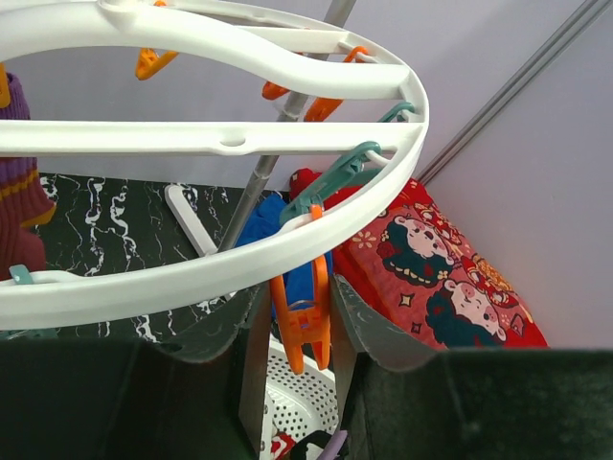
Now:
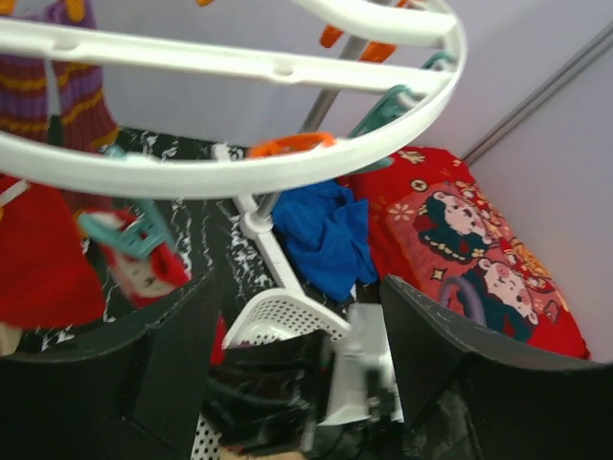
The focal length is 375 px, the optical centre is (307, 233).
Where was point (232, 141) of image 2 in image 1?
[185, 180]
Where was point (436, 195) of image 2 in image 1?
[397, 220]
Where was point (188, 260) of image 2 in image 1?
[146, 315]
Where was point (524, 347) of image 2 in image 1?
on the gripper
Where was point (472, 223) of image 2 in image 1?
[434, 245]
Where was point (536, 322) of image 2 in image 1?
[504, 338]
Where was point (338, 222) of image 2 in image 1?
hidden
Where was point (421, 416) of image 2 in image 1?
on the gripper
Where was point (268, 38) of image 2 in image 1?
[215, 78]
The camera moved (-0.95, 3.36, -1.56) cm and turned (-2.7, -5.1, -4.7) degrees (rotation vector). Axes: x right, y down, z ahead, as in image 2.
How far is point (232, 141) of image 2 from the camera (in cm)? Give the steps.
In image 1: (185, 180)
Lens distortion: small
With the camera's turn undone = (185, 180) rotated by (2.7, 5.1, 4.7) degrees = (225, 155)
Disparity in y = 155 − 141 = 14 px
Pixels from centre = 155 − 233 = -78 px
Depth = (focal length × move down − pixels from centre × move ahead) / disparity = (375 × 3.36 − (-78) × (-1.56)) / 14 = (1260 − 121.68) / 14 = 1138.32 / 14 = 81.3 cm
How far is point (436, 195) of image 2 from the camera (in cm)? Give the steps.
In image 1: (397, 220)
Lens distortion: small
With the camera's turn undone = (397, 220) rotated by (2.7, 5.1, 4.7) degrees = (435, 211)
Disparity in y = 211 − 195 = 16 px
Pixels from centre = 211 − 233 = -22 px
Depth = (focal length × move down − pixels from centre × move ahead) / disparity = (375 × 3.36 − (-22) × (-1.56)) / 16 = (1260 − 34.32) / 16 = 1225.68 / 16 = 76.6 cm
